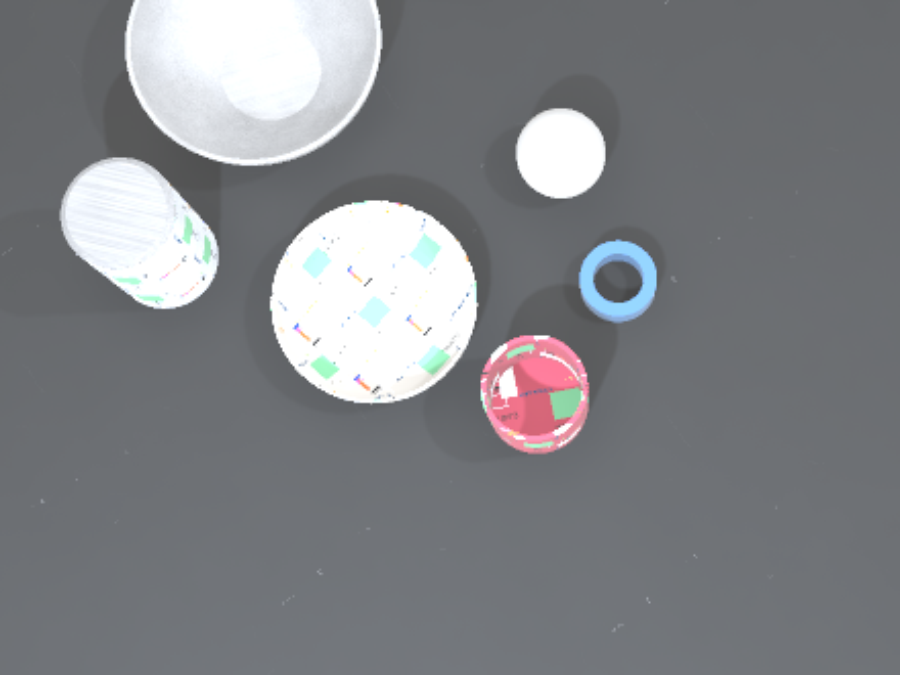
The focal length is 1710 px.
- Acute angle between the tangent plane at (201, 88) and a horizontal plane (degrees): 41°
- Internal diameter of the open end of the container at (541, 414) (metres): 0.06 m
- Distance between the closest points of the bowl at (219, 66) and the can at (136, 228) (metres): 0.03 m
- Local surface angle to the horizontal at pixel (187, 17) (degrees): 48°
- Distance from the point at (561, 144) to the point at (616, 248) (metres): 0.08 m
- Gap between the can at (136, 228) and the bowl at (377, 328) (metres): 0.04 m
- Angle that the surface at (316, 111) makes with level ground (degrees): 41°
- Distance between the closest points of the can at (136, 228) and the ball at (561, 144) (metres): 0.20 m
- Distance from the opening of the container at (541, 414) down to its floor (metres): 0.06 m
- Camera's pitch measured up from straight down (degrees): 12°
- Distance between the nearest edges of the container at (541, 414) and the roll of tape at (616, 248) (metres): 0.04 m
